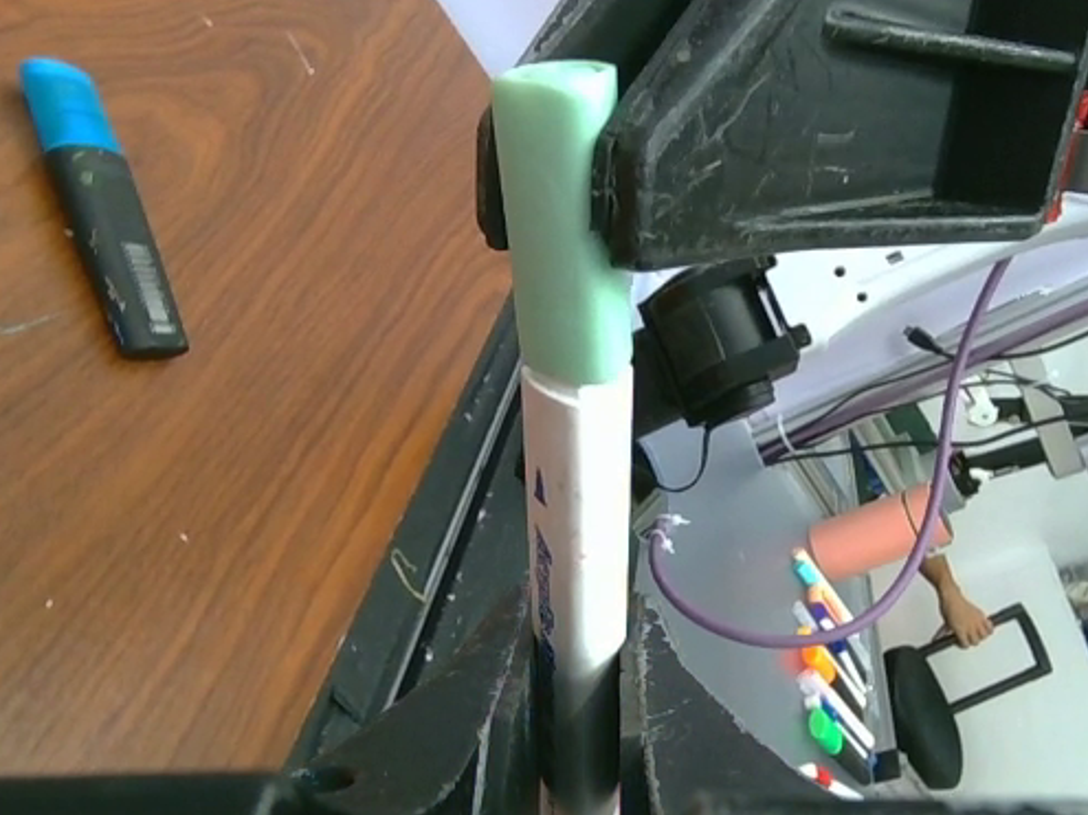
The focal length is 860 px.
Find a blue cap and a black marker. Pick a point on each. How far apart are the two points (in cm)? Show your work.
Blue cap: at (62, 97), depth ≈ 28.7 cm
Black marker: at (86, 163), depth ≈ 28.6 cm
Gap in the image plane ≈ 2.5 cm
Depth gap = 28.7 - 28.6 = 0.1 cm
Total distance = √(gap in the image plane² + depth gap²) = √(2.5² + 0.1²) = 2.5 cm
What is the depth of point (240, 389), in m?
0.327
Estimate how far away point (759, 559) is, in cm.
74.6
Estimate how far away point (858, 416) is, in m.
0.842
